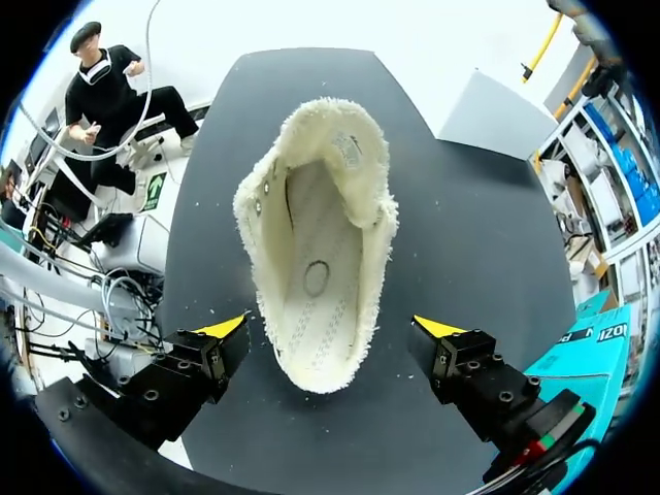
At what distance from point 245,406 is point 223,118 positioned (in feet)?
1.259

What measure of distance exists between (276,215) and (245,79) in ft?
1.227

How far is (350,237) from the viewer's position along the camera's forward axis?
0.205 meters

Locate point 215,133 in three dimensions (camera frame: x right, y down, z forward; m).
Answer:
(-0.172, -0.165, 0.258)

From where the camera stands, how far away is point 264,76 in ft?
1.066

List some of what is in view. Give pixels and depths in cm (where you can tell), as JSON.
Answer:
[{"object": "sneaker", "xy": [321, 237], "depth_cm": 20.3}, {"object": "shoebox", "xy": [603, 352]}]

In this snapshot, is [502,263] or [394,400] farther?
[502,263]

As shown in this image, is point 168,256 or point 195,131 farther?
point 195,131

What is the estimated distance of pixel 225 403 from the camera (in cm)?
14.7

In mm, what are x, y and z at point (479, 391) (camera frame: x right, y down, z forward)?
(46, 45, 44)

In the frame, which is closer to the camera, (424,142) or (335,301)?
(335,301)

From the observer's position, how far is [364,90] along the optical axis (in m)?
0.319

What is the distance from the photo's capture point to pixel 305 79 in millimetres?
322

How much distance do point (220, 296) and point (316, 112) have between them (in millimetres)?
176

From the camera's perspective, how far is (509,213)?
0.836 feet

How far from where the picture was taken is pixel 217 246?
0.201m

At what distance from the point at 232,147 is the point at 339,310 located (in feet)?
0.791

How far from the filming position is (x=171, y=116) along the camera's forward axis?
84.7 centimetres
